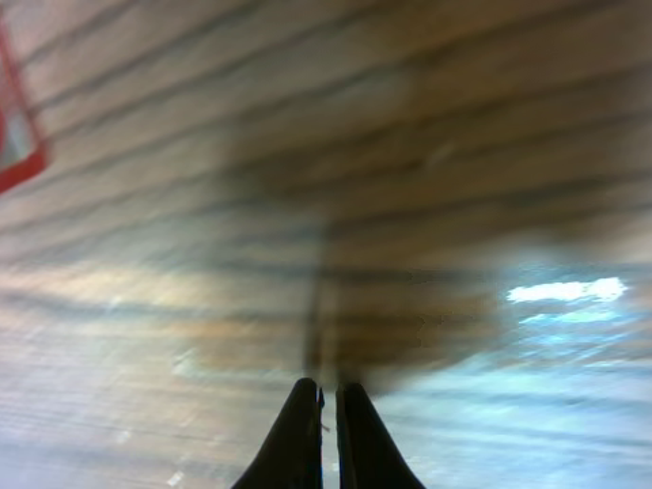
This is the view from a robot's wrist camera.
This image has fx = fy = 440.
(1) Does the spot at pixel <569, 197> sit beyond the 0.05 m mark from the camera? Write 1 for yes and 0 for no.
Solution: 1
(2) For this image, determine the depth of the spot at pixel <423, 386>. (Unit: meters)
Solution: About 0.093 m.
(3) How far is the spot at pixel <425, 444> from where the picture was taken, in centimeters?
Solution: Estimated at 10.2 cm.
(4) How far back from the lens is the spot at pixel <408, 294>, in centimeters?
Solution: Its depth is about 8.1 cm.
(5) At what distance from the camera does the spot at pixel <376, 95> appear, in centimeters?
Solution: Somewhere near 6.5 cm.
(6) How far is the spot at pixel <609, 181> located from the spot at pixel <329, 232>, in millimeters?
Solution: Roughly 44 mm in a straight line.
